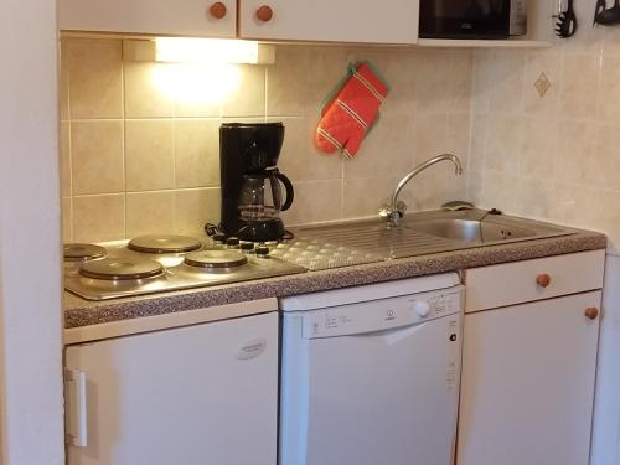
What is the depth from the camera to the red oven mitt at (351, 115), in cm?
272.5
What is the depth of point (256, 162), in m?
2.420
